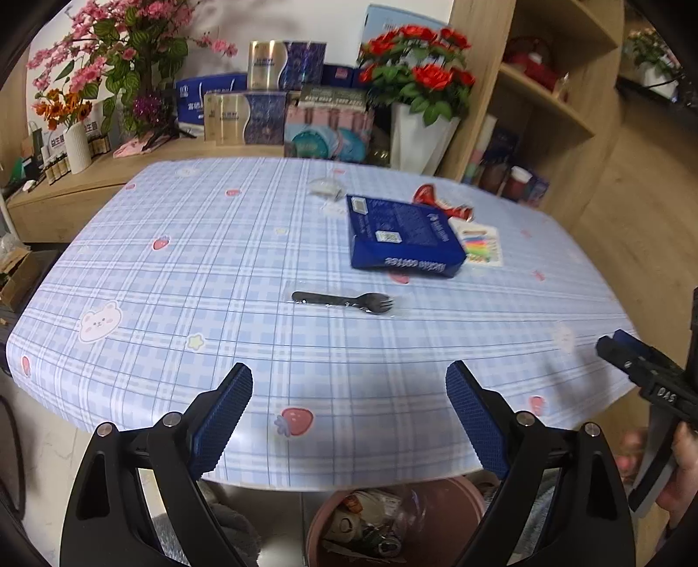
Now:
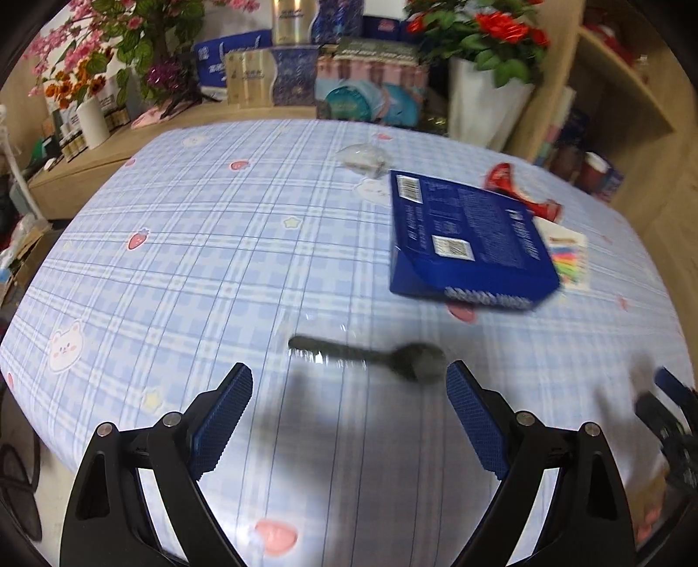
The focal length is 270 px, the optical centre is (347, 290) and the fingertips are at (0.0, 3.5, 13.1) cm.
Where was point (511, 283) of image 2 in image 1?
[428, 254]
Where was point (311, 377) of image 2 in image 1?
[308, 315]
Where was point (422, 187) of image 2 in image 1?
[367, 204]
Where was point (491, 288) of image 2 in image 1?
[415, 258]
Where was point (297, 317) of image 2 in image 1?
[294, 283]
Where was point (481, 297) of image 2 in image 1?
[408, 262]
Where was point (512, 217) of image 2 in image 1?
[431, 218]
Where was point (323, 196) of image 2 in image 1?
[300, 214]
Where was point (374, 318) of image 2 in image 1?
[342, 282]
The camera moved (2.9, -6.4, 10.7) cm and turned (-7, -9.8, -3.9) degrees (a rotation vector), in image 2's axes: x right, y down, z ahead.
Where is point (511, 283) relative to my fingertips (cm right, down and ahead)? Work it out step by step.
In image 1: (428, 254)
Lens distortion: large, but it mostly cancels out here
Without the rotation = (428, 254) rotated by (7, 9.8, 3.9) degrees = (488, 224)
Parallax in y = 224 − 283 = -59 px
Pixels from centre = 224 − 290 = -66 px
Depth = (focal length × move down − pixels from centre × move ahead) ÷ parallax = (270 × (-6.4) − (-66) × 10.7) ÷ (-59) = (-1728 − (-706.2)) ÷ (-59) = -1021.8 ÷ (-59) = 17.3 cm
Right of the camera ≈ 12.2 cm
Down from the camera ≈ -0.5 cm
Offset = (right, down, depth) − fingertips = (12.2, -0.5, 17.3) − (0.0, 3.5, 13.1) = (12.2, -4.0, 4.2) cm
Would closing now pinch that exact spot? no
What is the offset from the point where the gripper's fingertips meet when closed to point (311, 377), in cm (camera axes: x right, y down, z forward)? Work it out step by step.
In image 1: (308, 315)
Lens distortion: small
Without the rotation = (308, 315) rotated by (7, 9.8, 3.9) degrees = (354, 281)
Parallax in y = 281 − 377 = -96 px
Pixels from centre = 281 − 290 = -9 px
Depth = (focal length × move down − pixels from centre × move ahead) ÷ parallax = (270 × (-6.4) − (-9) × 10.7) ÷ (-96) = (-1728 − (-96.3)) ÷ (-96) = -1631.7 ÷ (-96) = 17.0 cm
Right of the camera ≈ -2.4 cm
Down from the camera ≈ 5.7 cm
Offset = (right, down, depth) − fingertips = (-2.4, 5.7, 17.0) − (0.0, 3.5, 13.1) = (-2.4, 2.2, 3.9) cm
Would closing now pinch that exact spot? no
